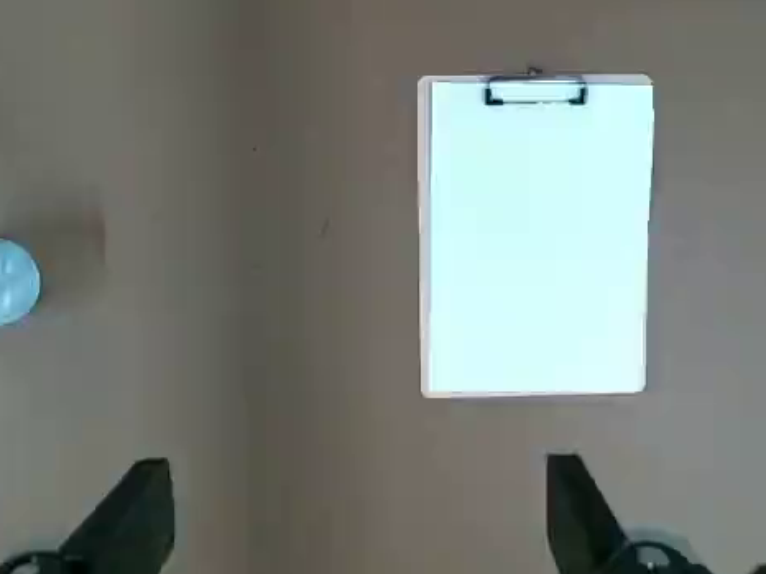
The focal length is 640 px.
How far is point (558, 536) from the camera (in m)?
0.128
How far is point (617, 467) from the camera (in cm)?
63.4
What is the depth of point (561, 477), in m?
0.126
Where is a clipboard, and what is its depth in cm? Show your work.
Pixel: (538, 234)
Opposite edges: (535, 76), (535, 395)
Size in pixels = 395 - 76 = 319 px
Real size ≈ 30.7 cm
Depth = focal length · real size / size in pixels = 640 · 30.7 / 319 = 61.6 cm
